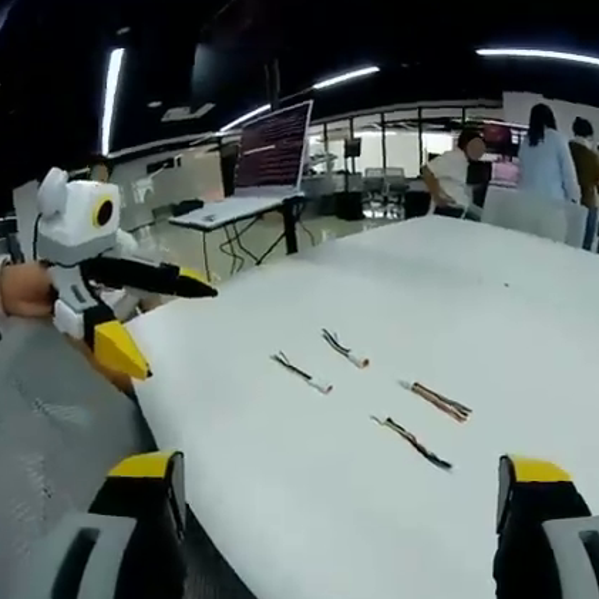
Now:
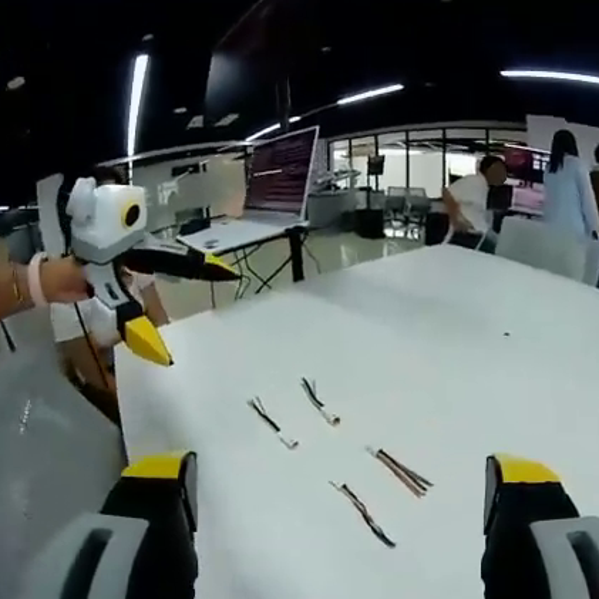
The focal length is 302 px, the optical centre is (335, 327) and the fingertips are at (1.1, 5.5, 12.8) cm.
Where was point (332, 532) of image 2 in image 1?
[384, 463]
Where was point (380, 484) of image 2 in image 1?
[421, 413]
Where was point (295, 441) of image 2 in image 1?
[329, 386]
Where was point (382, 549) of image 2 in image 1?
[436, 472]
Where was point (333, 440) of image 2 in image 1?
[365, 380]
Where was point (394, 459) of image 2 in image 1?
[430, 390]
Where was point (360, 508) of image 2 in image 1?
[410, 438]
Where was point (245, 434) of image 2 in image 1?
[274, 384]
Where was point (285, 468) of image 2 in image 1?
[321, 410]
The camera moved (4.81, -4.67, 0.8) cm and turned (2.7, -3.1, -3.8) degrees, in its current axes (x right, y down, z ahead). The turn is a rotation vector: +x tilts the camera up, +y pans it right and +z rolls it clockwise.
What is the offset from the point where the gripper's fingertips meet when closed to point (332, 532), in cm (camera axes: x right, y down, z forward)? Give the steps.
Same point in image 1: (384, 463)
Lens distortion: too large to triangulate
Depth: about 21.1 cm
Right of the camera: about -0.2 cm
Down from the camera: about 17.3 cm
Offset = (right, down, depth) - fingertips = (-0.2, 17.3, 21.1) - (1.1, 5.5, 12.8) = (-1.3, 11.8, 8.3) cm
Is that point where the fingertips would close? no
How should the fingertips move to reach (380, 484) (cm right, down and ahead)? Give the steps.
Same point in image 1: (421, 413)
Lens distortion: large, but it mostly cancels out here
With the camera's turn undone = (421, 413) rotated by (-2.7, 3.1, 3.8) degrees = (434, 436)
Disparity in x = 434 - 380 = 54 px
Pixels from centre = 434 - 335 = 99 px
Depth = (focal length * move right - pixels from centre * move ahead) / disparity = (302 * 4.81 - 99 * 0.8) / 54 = (1452.62 - 79.2) / 54 = 1373.42 / 54 = 25.4 cm
Right of the camera: about 4.3 cm
Down from the camera: about 14.8 cm
Offset = (right, down, depth) - fingertips = (4.3, 14.8, 25.4) - (1.1, 5.5, 12.8) = (3.2, 9.3, 12.6) cm
Is that point where the fingertips would close? no
